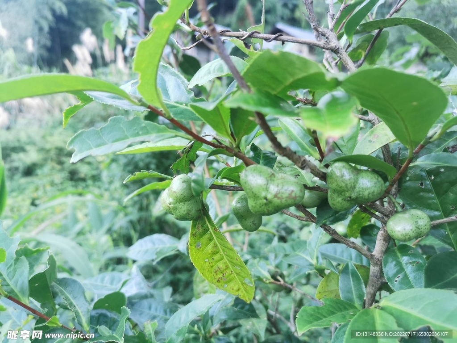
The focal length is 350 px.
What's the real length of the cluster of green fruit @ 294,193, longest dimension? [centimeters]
11.8
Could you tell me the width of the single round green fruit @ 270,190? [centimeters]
1.9
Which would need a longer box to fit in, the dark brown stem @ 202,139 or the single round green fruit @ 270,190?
dark brown stem
